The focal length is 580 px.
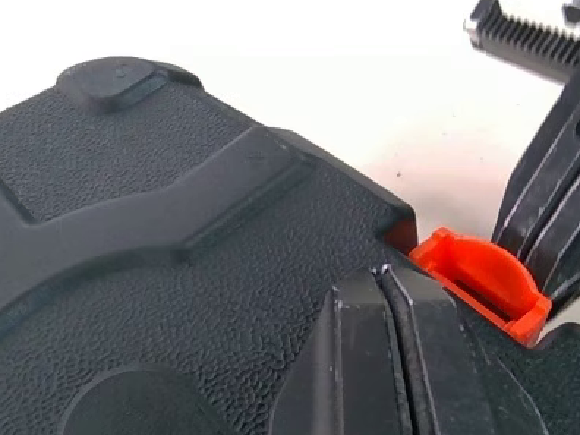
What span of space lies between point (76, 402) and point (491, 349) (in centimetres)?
7.2

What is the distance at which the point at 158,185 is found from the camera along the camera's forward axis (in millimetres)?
133

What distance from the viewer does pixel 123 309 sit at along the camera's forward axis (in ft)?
0.36

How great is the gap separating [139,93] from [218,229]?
0.05 m

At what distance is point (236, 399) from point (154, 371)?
16mm

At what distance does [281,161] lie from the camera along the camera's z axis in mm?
131

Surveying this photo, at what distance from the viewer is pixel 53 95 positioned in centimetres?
15.8

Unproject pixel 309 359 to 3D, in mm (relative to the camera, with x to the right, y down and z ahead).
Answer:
(3, 18, 72)

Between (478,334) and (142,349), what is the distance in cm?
6.0

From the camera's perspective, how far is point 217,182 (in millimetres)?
128

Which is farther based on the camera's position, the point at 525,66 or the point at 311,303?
the point at 525,66

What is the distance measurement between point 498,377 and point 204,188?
0.259 ft

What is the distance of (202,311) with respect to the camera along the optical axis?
10.9 centimetres

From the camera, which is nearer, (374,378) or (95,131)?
(374,378)

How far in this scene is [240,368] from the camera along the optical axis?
0.329 feet

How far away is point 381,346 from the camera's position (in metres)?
0.07

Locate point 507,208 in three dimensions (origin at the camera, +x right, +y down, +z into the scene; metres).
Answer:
(0.050, -0.002, 0.131)

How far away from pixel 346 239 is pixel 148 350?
44 millimetres

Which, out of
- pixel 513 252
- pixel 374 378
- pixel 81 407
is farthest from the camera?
pixel 513 252

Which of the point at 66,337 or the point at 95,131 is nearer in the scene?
the point at 66,337

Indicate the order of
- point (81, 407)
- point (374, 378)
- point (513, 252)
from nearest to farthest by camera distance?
point (374, 378), point (81, 407), point (513, 252)

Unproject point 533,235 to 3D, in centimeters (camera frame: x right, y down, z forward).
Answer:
(5.4, 0.4, 12.5)

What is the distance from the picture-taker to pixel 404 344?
7.0cm
